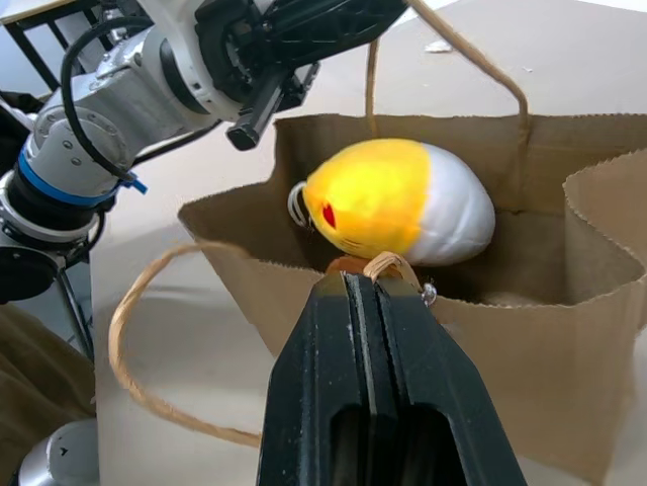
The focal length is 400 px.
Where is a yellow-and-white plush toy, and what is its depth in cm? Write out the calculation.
Location: (405, 197)
Edges: (302, 188), (494, 212)
Span in the image = √((494 - 302)² + (212 - 188)²) = 193 px
Real span ≈ 9.9 cm
Depth = focal length · real span / span in the image = 400 · 9.9 / 193 = 20.5 cm
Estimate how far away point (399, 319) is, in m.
0.07
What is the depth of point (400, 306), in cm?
7.4
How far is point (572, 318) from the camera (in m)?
0.11
